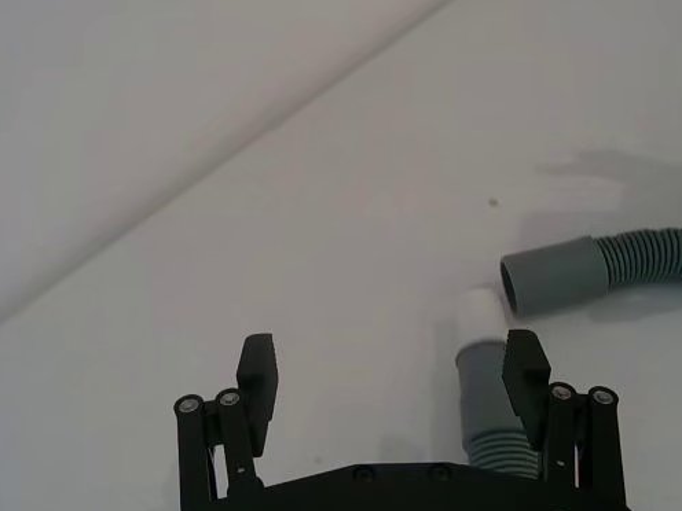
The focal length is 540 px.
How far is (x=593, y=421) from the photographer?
11.6 centimetres

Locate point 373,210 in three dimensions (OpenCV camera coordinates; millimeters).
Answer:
(18, -24, 300)

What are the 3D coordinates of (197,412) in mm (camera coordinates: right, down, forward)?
(-36, 40, 137)

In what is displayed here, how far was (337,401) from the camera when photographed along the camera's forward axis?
0.730 ft

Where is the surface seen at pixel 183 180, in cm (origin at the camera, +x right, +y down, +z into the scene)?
(-10.2, -4.9, 36.3)

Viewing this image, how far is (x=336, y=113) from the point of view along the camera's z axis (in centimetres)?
37.7

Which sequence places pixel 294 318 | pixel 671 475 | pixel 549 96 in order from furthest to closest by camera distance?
pixel 549 96 → pixel 294 318 → pixel 671 475

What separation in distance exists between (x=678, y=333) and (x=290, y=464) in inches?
6.80

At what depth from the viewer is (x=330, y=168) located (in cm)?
33.4

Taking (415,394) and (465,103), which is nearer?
(415,394)

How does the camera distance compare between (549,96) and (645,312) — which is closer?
(645,312)

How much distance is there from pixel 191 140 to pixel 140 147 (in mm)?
32

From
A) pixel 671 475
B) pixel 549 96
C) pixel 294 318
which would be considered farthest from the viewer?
pixel 549 96

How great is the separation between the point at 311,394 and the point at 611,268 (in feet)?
0.468

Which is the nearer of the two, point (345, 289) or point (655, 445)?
point (655, 445)

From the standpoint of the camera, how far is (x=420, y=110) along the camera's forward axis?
0.366 m

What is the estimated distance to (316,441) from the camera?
0.212 meters

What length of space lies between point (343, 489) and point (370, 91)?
0.338 m

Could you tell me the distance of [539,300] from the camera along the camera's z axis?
230mm

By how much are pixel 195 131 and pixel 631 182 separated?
267 mm

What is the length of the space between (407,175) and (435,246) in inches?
2.43

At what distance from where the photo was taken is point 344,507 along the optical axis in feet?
0.293

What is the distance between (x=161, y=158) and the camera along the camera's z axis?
354 millimetres
